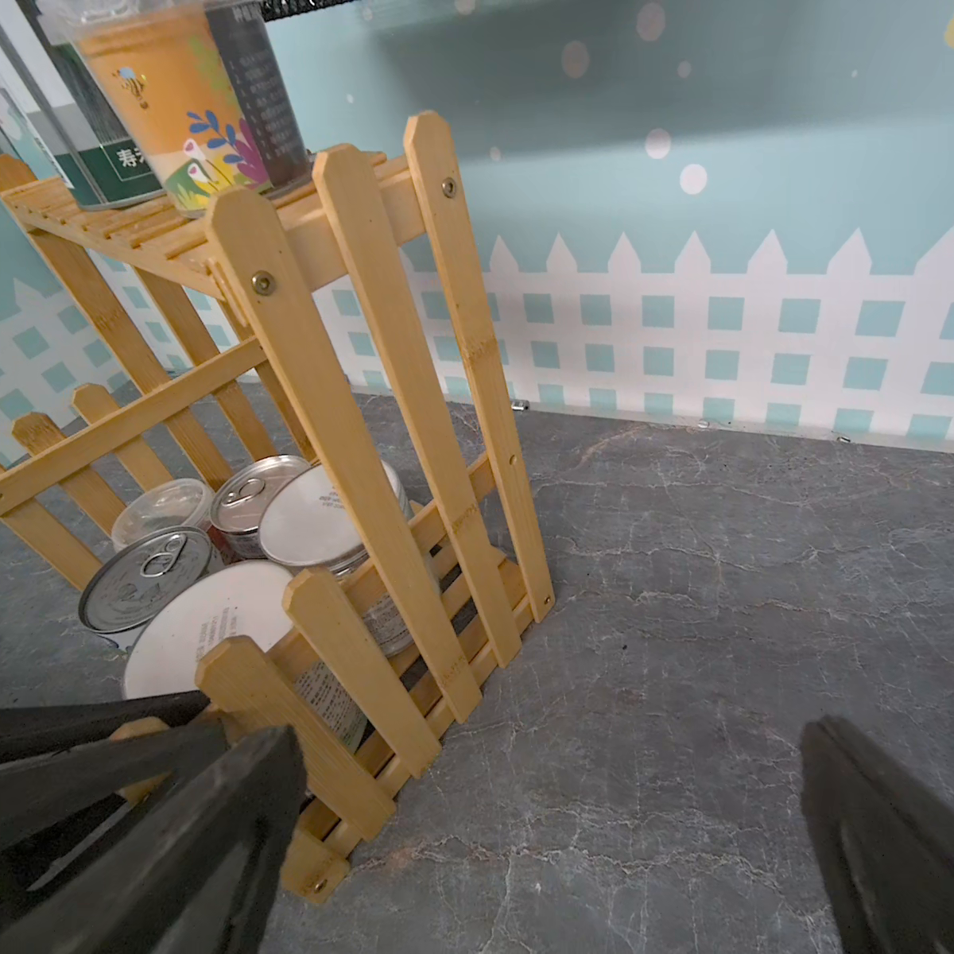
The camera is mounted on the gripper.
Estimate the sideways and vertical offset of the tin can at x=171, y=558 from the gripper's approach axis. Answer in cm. The alignment correction needed for the tin can at x=171, y=558 in the tool frame is 23.7 cm to the left and 11.0 cm down.
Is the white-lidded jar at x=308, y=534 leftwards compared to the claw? Yep
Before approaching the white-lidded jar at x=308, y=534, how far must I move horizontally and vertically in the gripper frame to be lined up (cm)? You'd move 14.3 cm to the left and 8.7 cm down.
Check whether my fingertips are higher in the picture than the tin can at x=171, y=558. Nope.
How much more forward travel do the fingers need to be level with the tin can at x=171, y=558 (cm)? Roughly 20.7 cm.
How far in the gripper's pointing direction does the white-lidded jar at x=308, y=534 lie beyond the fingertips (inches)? 7.8 in.
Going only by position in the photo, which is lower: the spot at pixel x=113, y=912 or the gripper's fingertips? The spot at pixel x=113, y=912 is lower in the photo.
